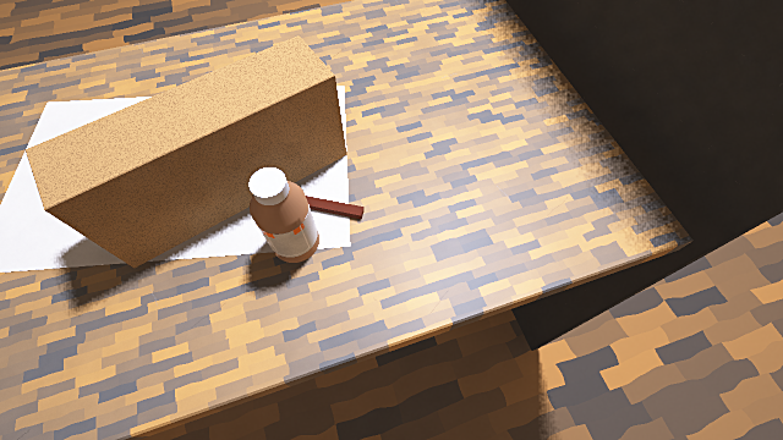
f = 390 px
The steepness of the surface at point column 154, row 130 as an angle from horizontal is 0°.
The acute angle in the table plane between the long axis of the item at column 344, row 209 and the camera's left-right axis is 13°.
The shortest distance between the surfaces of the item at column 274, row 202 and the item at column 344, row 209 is 16 millimetres.
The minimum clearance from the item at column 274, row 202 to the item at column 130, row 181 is 42 millimetres.
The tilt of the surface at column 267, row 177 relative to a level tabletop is 0°.
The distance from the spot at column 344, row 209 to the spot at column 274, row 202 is 117 millimetres.
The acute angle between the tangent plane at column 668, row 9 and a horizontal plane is 90°.
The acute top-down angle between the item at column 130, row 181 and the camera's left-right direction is 35°.
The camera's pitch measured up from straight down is 29°.
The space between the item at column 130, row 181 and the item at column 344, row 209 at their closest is 24 millimetres.
